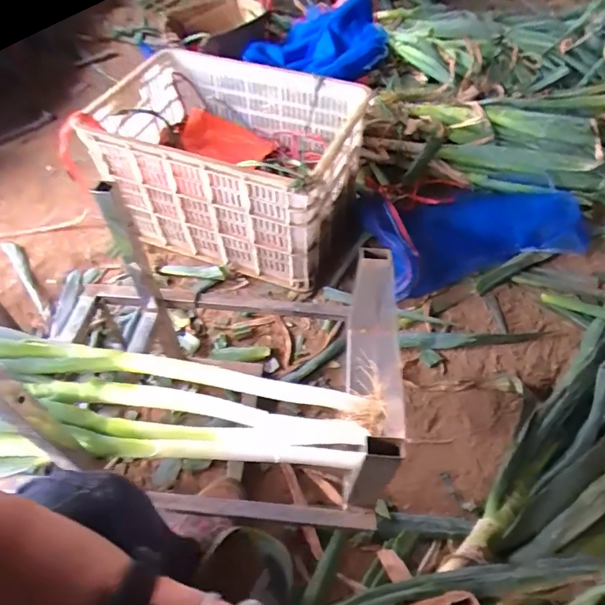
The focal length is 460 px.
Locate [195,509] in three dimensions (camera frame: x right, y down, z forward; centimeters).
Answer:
(-13.2, 25.6, 56.1)

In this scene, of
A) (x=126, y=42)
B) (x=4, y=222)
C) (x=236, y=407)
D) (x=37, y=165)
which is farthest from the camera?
(x=126, y=42)

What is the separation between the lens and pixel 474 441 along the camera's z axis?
0.786m

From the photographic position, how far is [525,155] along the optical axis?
42.21 inches

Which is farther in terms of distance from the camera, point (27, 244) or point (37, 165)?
point (37, 165)

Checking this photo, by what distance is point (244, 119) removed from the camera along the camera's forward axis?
44.67 inches

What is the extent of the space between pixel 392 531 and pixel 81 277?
2.747 ft

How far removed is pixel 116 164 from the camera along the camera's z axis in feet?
3.089

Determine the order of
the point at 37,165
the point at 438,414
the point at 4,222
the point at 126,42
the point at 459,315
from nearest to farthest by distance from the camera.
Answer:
the point at 438,414 < the point at 459,315 < the point at 4,222 < the point at 37,165 < the point at 126,42

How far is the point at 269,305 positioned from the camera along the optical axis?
0.748 m

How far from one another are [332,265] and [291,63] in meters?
0.649

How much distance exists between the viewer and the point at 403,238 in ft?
3.224

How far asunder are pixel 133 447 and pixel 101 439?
0.043 m

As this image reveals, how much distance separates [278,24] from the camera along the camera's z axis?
1.581m

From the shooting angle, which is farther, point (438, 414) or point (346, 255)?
point (346, 255)

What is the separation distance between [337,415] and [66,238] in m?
0.863

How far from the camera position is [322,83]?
3.066 feet

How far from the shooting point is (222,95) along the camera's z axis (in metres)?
1.104

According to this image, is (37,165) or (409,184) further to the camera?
(37,165)

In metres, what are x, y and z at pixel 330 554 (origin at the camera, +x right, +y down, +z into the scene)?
(0.041, 0.360, 0.650)

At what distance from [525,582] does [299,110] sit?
3.177ft

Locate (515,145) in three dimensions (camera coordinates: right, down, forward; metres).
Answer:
(0.504, -0.371, 1.078)

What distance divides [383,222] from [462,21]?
29.66 inches
